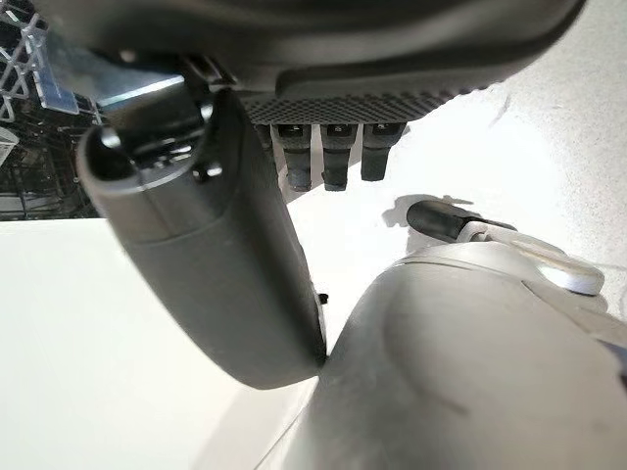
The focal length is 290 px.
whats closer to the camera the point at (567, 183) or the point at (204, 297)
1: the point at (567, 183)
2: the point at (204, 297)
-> 2
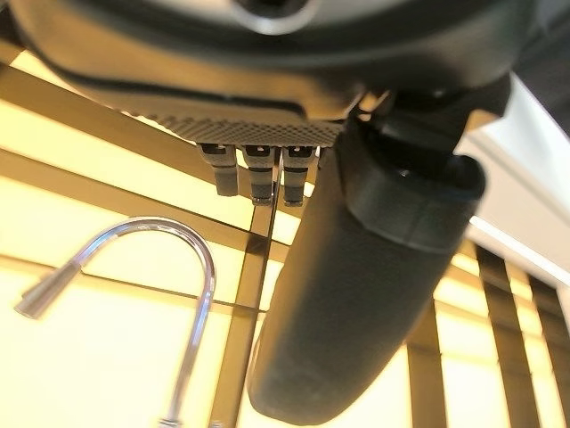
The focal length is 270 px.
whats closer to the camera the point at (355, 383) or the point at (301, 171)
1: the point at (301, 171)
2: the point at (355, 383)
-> 2
